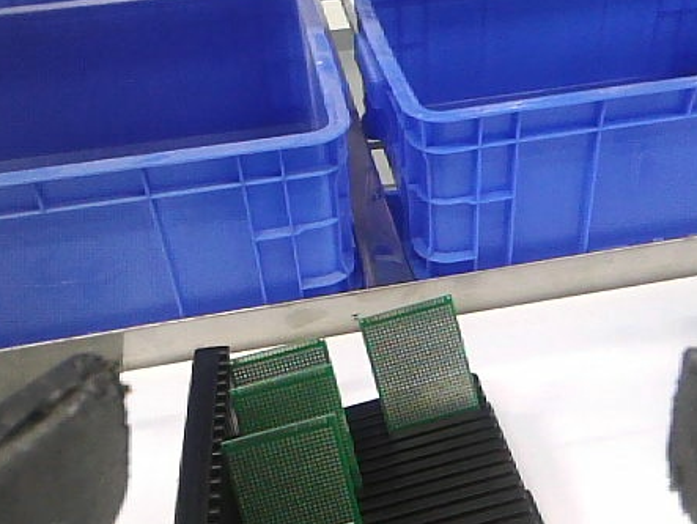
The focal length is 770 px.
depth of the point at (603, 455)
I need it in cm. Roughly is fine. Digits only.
49
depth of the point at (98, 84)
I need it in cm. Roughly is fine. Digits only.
80
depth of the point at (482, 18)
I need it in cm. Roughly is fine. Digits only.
80
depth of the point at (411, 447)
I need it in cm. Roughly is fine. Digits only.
47
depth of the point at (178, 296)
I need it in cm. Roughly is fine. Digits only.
60
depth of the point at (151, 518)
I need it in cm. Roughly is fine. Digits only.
49
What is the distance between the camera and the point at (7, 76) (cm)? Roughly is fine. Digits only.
78
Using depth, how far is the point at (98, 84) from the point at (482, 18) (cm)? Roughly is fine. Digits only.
40
